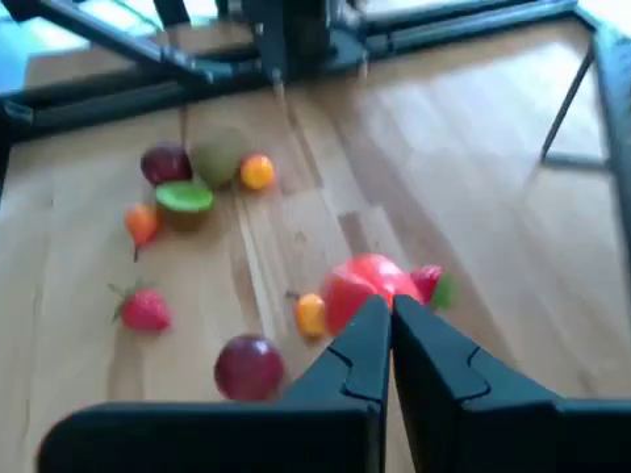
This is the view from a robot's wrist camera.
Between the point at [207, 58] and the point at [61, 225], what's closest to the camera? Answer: The point at [61, 225]
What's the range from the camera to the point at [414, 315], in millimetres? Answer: 89 mm
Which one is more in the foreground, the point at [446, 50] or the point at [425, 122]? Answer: The point at [425, 122]
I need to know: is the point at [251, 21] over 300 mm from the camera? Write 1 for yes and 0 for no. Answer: 1
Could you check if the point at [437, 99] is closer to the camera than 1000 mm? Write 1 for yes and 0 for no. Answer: 1
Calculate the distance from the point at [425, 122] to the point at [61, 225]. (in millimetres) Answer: 386 mm
